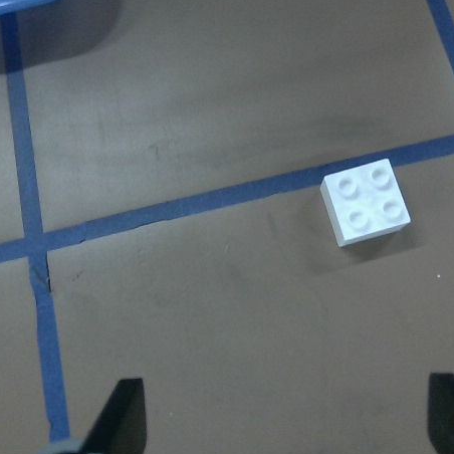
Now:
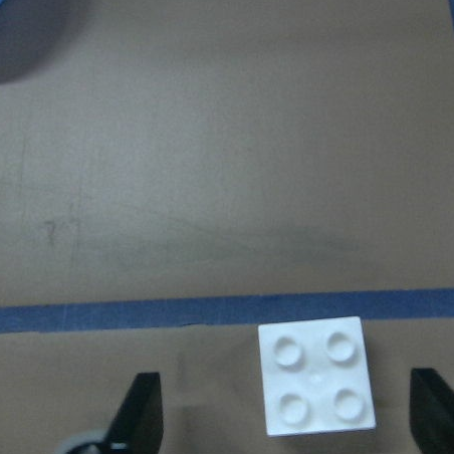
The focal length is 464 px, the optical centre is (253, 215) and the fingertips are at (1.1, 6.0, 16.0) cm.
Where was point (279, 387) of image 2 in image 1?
[346, 210]
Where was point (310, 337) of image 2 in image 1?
[360, 176]
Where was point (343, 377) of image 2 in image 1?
[385, 195]
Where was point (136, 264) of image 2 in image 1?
[223, 163]
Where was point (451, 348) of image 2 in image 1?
[447, 174]
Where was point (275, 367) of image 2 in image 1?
[341, 198]
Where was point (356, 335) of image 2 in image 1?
[388, 169]
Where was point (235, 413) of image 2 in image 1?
[314, 243]
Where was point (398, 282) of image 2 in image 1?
[405, 140]
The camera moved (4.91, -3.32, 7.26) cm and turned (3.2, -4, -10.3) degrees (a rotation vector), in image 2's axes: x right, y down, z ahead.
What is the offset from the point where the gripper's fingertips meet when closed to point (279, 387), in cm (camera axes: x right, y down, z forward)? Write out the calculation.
Match in image 1: (346, 210)
Lens distortion: small
With the camera's turn undone = (346, 210) rotated by (-3.2, 4, 10.3) degrees = (377, 256)
Disparity in y = 256 - 387 = -131 px
Pixels from centre = 256 - 215 = 41 px
Depth = (focal length * move down - pixels from centre * move ahead) / disparity = (464 * (-3.32) - 41 * 7.26) / (-131) = (-1540.48 - 297.66) / (-131) = -1838.14 / (-131) = 14.0 cm
Right of the camera = (x - centre x) * depth / focal length = (279 - 253) * 14.0 / 464 = 0.8 cm
Down from the camera = (y - centre y) * depth / focal length = (387 - 215) * 14.0 / 464 = 5.2 cm
Offset = (right, down, depth) - fingertips = (0.8, 5.2, 14.0) - (1.1, 6.0, 16.0) = (-0.3, -0.8, -2.0) cm
Between the fingers? yes
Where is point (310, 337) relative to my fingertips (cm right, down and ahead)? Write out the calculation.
Match in image 1: (360, 176)
Lens distortion: small
With the camera's turn undone = (360, 176) rotated by (-3.2, 4, 10.3) degrees = (397, 224)
Disparity in y = 224 - 337 = -113 px
Pixels from centre = 224 - 215 = 9 px
Depth = (focal length * move down - pixels from centre * move ahead) / disparity = (464 * (-3.32) - 9 * 7.26) / (-113) = (-1540.48 - 65.34) / (-113) = -1605.82 / (-113) = 14.2 cm
Right of the camera = (x - centre x) * depth / focal length = (310 - 253) * 14.2 / 464 = 1.7 cm
Down from the camera = (y - centre y) * depth / focal length = (337 - 215) * 14.2 / 464 = 3.7 cm
Offset = (right, down, depth) - fingertips = (1.7, 3.7, 14.2) - (1.1, 6.0, 16.0) = (0.6, -2.3, -1.8) cm
Between the fingers? no
